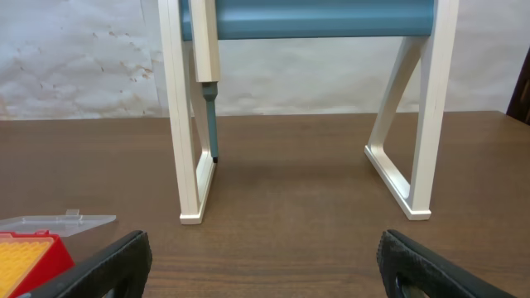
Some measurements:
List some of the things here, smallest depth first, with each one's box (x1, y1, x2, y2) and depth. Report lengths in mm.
- red plastic box: [0, 231, 75, 298]; 243 mm
- white and blue rack: [159, 0, 459, 224]; 272 mm
- clear plastic lid: [0, 209, 116, 237]; 339 mm

